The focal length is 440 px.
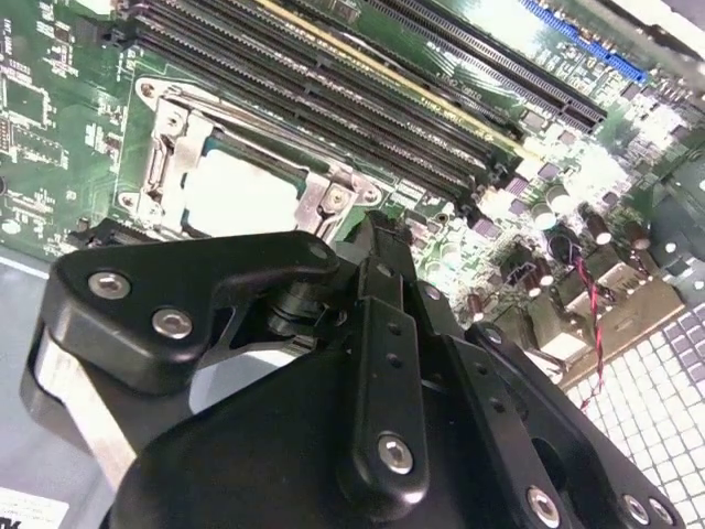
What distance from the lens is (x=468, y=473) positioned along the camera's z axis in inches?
2.89

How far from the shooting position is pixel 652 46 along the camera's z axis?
78 mm

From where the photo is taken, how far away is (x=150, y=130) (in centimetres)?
17.4

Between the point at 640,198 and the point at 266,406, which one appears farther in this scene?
the point at 640,198

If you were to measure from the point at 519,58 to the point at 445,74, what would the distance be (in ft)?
0.079

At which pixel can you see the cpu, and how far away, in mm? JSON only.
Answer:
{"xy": [237, 193], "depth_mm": 180}

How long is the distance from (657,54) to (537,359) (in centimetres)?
14.6

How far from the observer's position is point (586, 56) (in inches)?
5.62

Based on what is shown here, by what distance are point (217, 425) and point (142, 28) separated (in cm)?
14.1

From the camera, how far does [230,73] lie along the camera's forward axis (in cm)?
15.5

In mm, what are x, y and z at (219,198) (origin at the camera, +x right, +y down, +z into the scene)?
(-55, -27, 183)

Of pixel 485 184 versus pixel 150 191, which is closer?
pixel 485 184

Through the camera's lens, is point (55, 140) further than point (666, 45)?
Yes

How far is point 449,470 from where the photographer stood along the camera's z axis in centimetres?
7.2

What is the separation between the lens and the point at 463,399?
0.272 feet

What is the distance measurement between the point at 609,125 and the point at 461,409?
0.129 meters

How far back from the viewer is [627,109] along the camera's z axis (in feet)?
0.500

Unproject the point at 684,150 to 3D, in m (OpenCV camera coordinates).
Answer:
(0.124, -0.041, 0.160)
